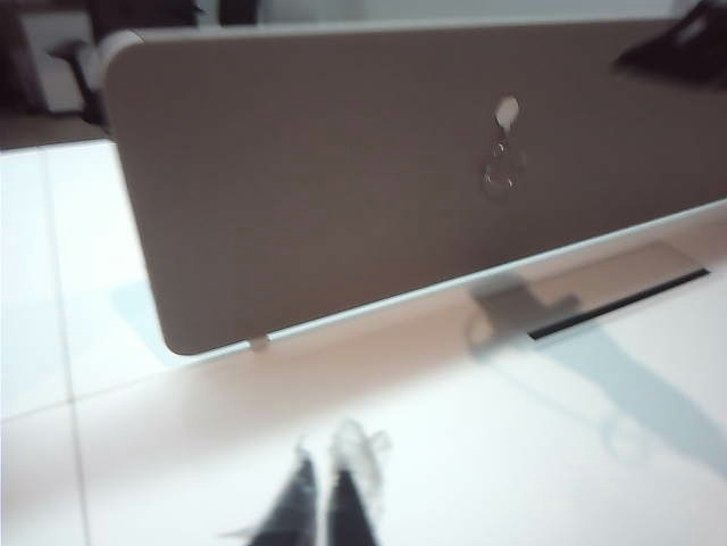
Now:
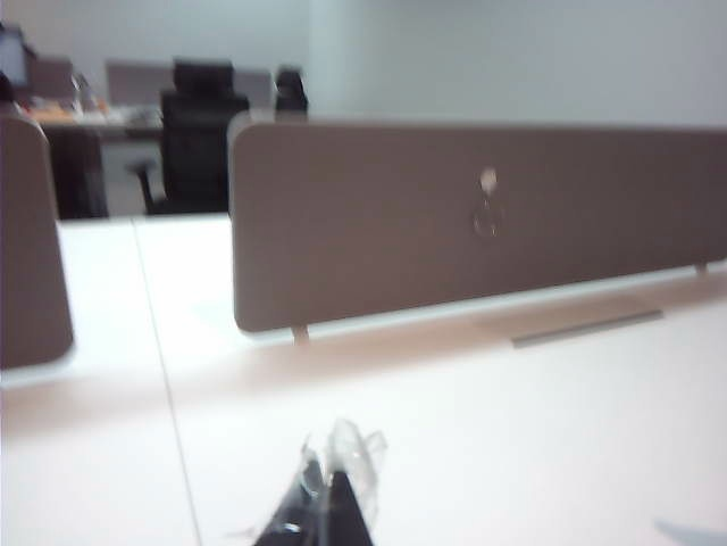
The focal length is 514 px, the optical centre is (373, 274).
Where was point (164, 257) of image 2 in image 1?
[81, 212]
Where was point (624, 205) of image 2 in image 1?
[673, 133]
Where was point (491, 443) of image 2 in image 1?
[514, 521]
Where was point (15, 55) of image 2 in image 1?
out of view
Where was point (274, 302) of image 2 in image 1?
[214, 311]
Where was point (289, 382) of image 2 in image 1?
[240, 427]
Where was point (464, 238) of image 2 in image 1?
[470, 198]
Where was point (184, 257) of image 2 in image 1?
[108, 210]
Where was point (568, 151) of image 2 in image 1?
[616, 68]
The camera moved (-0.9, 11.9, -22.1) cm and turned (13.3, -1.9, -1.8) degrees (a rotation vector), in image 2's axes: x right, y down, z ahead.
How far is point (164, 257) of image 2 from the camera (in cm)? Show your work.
Match in image 1: (81, 212)
Lens distortion: small
Corrected for the turn = (81, 212) rotated by (-13.3, 1.9, 1.8) degrees = (104, 323)
Disparity in y = 323 - 257 = 66 px
Pixels from centre = 323 - 274 = 49 px
Depth = (focal length * move down - pixels from centre * move ahead) / disparity = (514 * 11.9 - 49 * (-22.1)) / 66 = (6116.6 - (-1082.9)) / 66 = 7199.5 / 66 = 109.1 cm
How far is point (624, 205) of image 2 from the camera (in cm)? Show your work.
Match in image 1: (673, 133)
Lens distortion: small
Corrected for the turn = (673, 133) rotated by (-13.3, 1.9, 1.8) degrees = (688, 264)
Disparity in x = 688 - 624 = 64 px
Pixels from centre = 688 - 373 = 315 px
Depth = (focal length * move right - pixels from centre * move ahead) / disparity = (514 * (-0.9) - 315 * (-22.1)) / 64 = (-462.6 - (-6961.5)) / 64 = 6498.9 / 64 = 101.5 cm
